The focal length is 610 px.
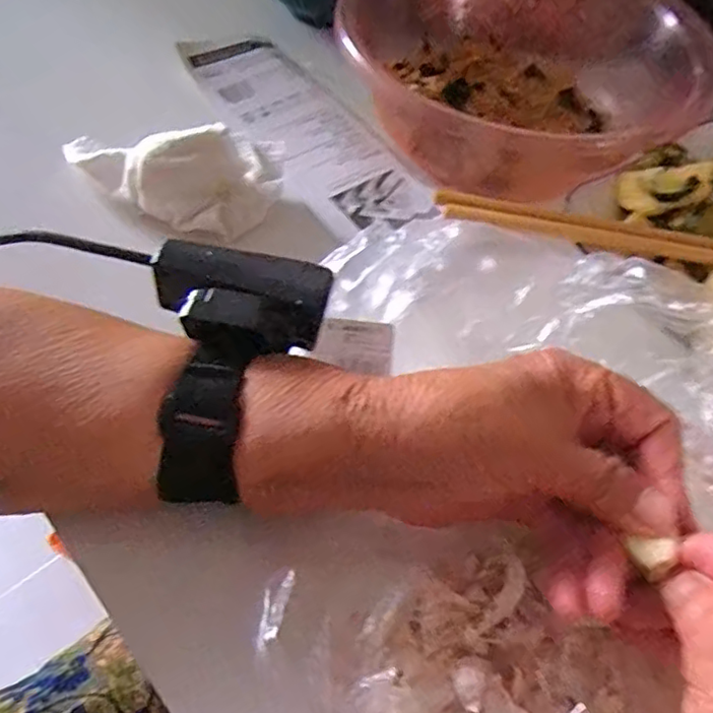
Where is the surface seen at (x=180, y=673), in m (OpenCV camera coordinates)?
(-0.067, 0.120, 0.231)

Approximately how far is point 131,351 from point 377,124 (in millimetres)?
243

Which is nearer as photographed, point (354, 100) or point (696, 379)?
point (696, 379)

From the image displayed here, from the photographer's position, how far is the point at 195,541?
0.239 meters

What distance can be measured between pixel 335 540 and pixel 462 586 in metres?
0.053

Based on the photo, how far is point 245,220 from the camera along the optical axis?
344 mm

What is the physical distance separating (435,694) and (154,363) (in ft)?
0.506

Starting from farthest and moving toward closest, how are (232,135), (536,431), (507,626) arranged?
1. (232,135)
2. (507,626)
3. (536,431)

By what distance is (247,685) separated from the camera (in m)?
0.229

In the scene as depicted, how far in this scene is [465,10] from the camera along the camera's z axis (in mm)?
442

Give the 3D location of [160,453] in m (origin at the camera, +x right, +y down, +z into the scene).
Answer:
(-0.070, 0.035, 0.221)

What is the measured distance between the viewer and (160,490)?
0.230 metres

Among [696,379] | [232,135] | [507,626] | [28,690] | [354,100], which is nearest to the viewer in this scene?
[507,626]

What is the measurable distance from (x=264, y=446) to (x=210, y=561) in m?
0.059

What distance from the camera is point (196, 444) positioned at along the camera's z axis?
221mm

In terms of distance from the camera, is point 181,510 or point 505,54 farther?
point 505,54

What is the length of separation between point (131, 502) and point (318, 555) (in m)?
0.075

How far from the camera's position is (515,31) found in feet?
1.487

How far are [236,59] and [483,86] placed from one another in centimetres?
17.5

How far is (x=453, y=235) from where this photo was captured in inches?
11.06

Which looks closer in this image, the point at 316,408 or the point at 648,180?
the point at 316,408

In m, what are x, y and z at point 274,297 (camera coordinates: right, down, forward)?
(-0.032, -0.023, 0.238)

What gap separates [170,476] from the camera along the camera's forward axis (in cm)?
22.7
